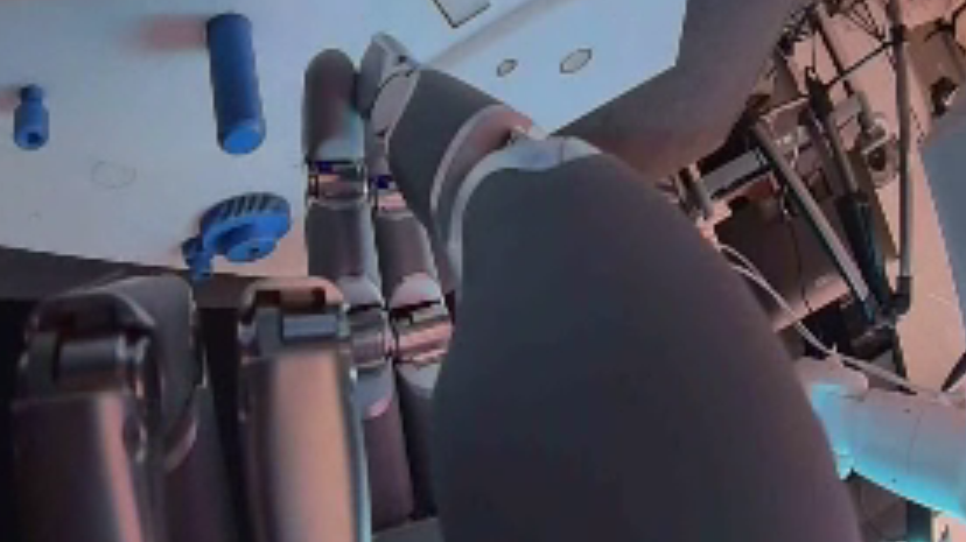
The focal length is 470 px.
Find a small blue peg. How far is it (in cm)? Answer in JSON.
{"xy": [236, 85], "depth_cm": 13.2}
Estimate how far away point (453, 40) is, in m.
0.21
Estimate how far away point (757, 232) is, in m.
1.40
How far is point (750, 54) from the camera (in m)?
0.40
